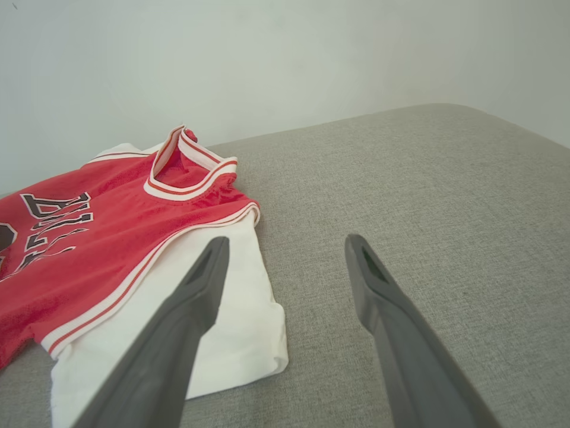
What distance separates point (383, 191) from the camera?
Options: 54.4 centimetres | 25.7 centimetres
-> 25.7 centimetres
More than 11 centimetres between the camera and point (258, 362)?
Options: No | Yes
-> Yes
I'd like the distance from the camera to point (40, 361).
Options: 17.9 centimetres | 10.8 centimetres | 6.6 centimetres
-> 17.9 centimetres
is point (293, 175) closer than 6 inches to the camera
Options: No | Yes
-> No
